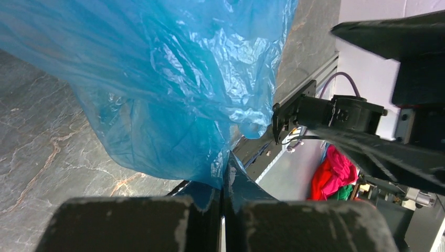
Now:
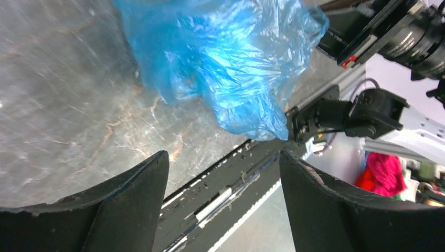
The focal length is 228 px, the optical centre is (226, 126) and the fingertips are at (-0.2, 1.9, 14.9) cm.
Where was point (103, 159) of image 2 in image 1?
[45, 188]
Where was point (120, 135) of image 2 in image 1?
[72, 152]
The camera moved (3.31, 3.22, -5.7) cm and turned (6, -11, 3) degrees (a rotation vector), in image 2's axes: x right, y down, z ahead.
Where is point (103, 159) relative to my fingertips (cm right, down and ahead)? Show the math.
Same point in image 1: (45, 188)
Lens distortion: small
Corrected for the turn = (45, 188) rotated by (-6, 11, -3) degrees = (107, 213)
Shift in y = 213 - 159 = 54 px
Pixels from centre = 213 - 126 = 87 px
Depth = (focal length · move down - pixels from centre · move ahead) / shift = (228 · 3.22 - 87 · (-5.7)) / 54 = (734.16 - (-495.9)) / 54 = 1230.06 / 54 = 22.8 cm
Right of the camera = (x - centre x) · depth / focal length = (103 - 226) · 22.8 / 228 = -12.3 cm
Down from the camera = (y - centre y) · depth / focal length = (159 - 126) · 22.8 / 228 = 3.3 cm
From the fingertips = (right, down, depth) - fingertips = (-12.3, 3.3, 22.8) - (-0.2, 1.9, 14.9) = (-12.1, 1.4, 7.9) cm
Would closing now pinch that exact spot? no
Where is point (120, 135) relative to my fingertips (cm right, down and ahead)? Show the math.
Same point in image 1: (72, 152)
Lens distortion: small
Corrected for the turn = (72, 152) rotated by (-6, 11, -3) degrees = (129, 179)
Shift in y = 179 - 135 = 44 px
Pixels from centre = 179 - 126 = 53 px
Depth = (focal length · move down - pixels from centre · move ahead) / shift = (228 · 3.22 - 53 · (-5.7)) / 44 = (734.16 - (-302.1)) / 44 = 1036.26 / 44 = 23.6 cm
Right of the camera = (x - centre x) · depth / focal length = (120 - 226) · 23.6 / 228 = -11.0 cm
Down from the camera = (y - centre y) · depth / focal length = (135 - 126) · 23.6 / 228 = 0.9 cm
From the fingertips = (right, down, depth) - fingertips = (-11.0, 0.9, 23.6) - (-0.2, 1.9, 14.9) = (-10.8, -1.0, 8.7) cm
Would closing now pinch that exact spot? no
